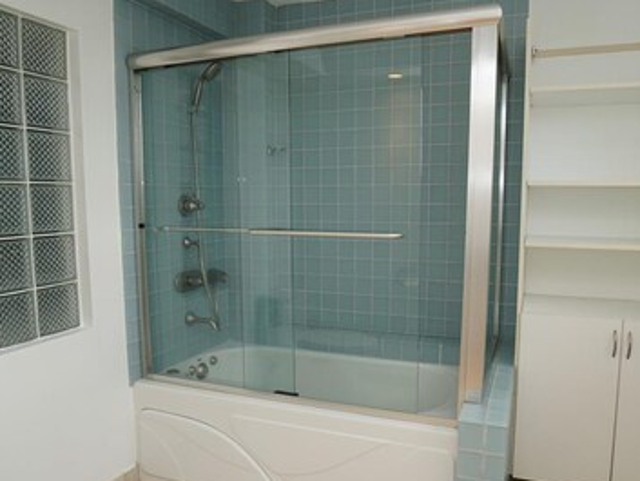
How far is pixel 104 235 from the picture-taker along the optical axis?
2.24 meters

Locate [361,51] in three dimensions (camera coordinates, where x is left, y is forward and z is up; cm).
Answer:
(-17, 208, 74)

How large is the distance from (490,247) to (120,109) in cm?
167

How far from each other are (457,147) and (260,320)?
1214 mm

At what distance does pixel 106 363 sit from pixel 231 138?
45.6 inches

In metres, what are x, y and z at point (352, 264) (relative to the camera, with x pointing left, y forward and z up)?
(-0.17, 2.54, -0.12)

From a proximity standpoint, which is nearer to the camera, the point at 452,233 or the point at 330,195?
the point at 452,233

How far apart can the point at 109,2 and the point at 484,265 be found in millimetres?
1866

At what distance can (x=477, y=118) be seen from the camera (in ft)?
5.90

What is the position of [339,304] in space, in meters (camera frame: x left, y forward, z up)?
(-0.11, 2.68, -0.34)

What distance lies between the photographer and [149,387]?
2.35m

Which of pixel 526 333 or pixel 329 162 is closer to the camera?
pixel 526 333

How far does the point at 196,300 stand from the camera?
2570mm

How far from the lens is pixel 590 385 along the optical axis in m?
2.10

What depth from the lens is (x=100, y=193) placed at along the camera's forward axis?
2221 mm

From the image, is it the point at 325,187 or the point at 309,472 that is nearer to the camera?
the point at 309,472

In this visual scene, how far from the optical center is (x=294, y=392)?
86.3 inches

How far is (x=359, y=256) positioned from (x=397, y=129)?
628 mm

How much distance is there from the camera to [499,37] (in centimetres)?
181

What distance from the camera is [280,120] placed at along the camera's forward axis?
2.43 meters

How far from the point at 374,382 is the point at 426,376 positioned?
0.23m
